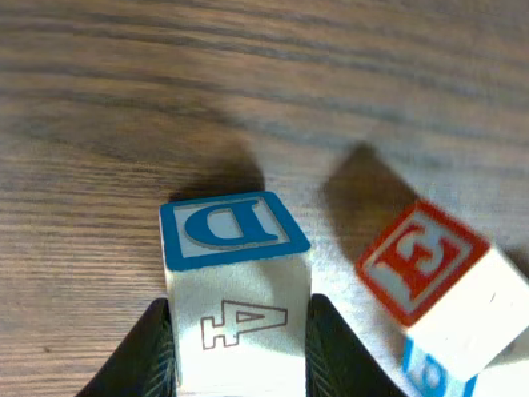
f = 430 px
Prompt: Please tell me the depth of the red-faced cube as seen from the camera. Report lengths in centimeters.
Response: 10.7 centimeters.

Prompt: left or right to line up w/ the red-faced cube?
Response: Right.

